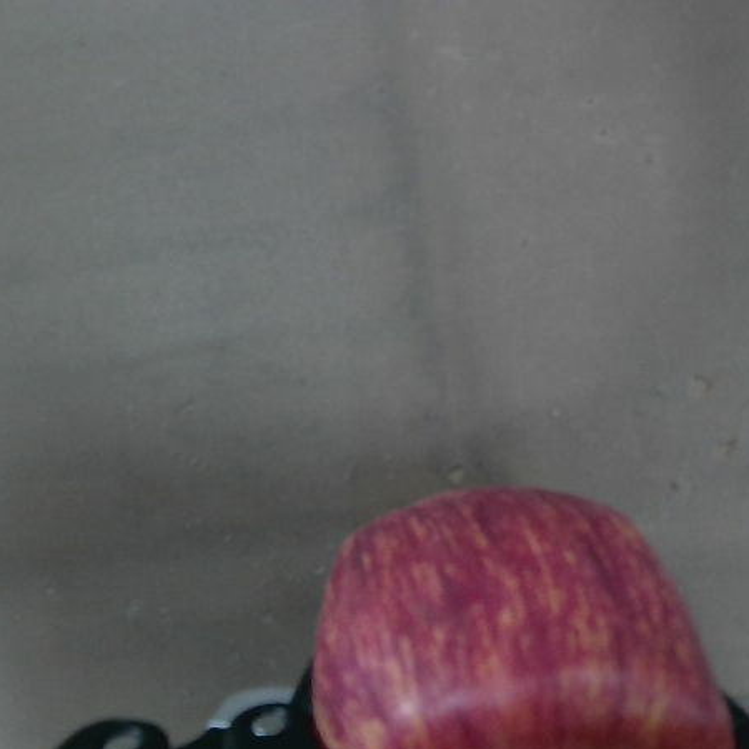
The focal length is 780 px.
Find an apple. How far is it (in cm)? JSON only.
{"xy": [511, 653], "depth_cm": 10.0}
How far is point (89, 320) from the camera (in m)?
0.15
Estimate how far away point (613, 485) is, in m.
0.16
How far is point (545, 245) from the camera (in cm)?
14.5
